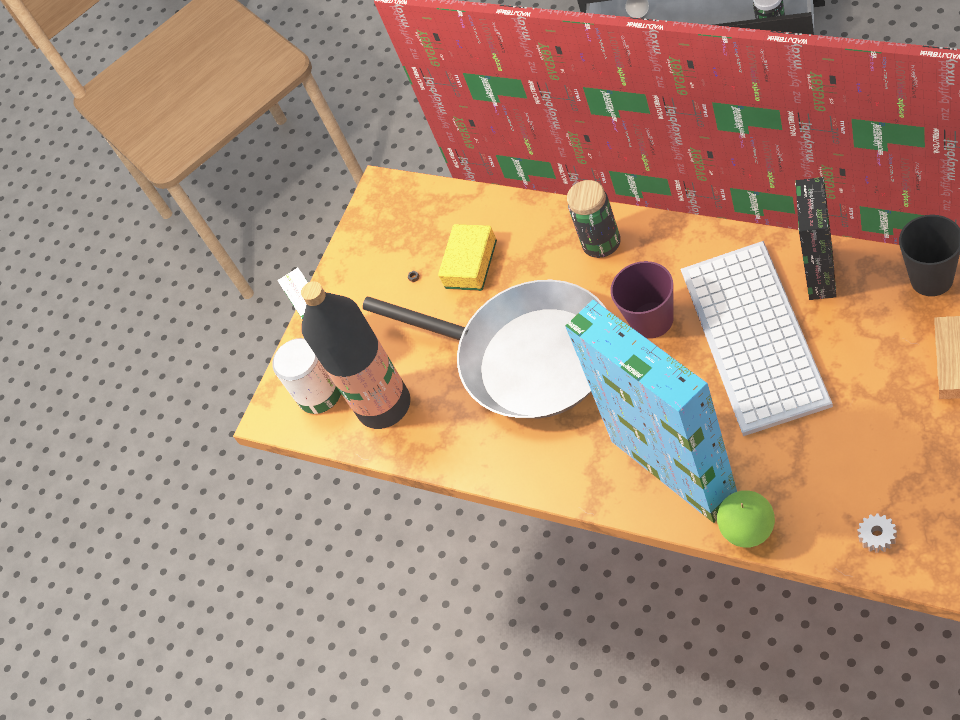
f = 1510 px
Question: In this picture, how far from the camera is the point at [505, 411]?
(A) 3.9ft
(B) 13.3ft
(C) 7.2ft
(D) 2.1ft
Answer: (C) 7.2ft

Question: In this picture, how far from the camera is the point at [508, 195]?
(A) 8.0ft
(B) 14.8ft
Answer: (A) 8.0ft

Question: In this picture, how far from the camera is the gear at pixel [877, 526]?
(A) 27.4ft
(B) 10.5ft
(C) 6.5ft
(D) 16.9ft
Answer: (C) 6.5ft

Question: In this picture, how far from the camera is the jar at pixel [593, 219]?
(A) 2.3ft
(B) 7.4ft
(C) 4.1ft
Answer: (B) 7.4ft

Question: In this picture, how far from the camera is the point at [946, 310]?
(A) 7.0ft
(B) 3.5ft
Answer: (A) 7.0ft

